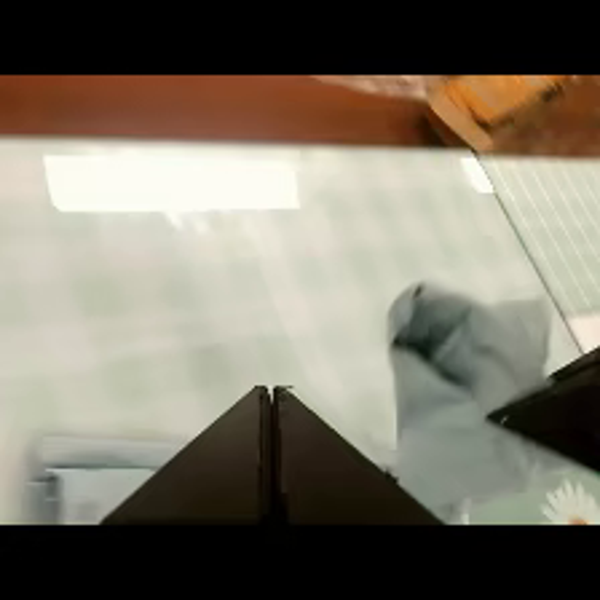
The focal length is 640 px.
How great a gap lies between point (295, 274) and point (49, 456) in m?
0.305

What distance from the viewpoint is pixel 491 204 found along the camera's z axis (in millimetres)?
911

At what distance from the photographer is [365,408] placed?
637 millimetres

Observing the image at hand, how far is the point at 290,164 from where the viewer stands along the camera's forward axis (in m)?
0.732

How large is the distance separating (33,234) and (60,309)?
70mm

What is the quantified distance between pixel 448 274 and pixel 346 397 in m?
0.252

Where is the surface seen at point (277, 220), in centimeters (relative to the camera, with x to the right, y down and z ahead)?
(-0.3, -9.5, 68.4)

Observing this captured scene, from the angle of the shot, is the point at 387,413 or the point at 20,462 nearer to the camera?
the point at 20,462

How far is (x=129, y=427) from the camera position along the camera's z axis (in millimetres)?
510

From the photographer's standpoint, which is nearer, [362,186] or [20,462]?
[20,462]

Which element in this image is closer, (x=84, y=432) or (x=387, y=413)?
(x=84, y=432)

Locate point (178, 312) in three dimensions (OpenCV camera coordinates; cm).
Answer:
(-9.1, 0.1, 57.6)

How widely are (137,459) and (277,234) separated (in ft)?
0.928

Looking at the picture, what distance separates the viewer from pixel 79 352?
20.24 inches

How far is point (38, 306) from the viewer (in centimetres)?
51.3

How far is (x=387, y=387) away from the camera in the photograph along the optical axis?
66.4cm

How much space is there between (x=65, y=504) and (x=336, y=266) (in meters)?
0.372

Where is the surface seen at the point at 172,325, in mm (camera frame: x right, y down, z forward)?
(-94, 13, 567)

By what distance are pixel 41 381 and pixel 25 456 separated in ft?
0.190

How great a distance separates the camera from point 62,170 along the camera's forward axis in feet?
1.887

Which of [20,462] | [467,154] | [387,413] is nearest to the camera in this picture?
[20,462]

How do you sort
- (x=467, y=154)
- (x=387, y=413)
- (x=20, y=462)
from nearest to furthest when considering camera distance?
(x=20, y=462) < (x=387, y=413) < (x=467, y=154)

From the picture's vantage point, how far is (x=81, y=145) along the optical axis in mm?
599
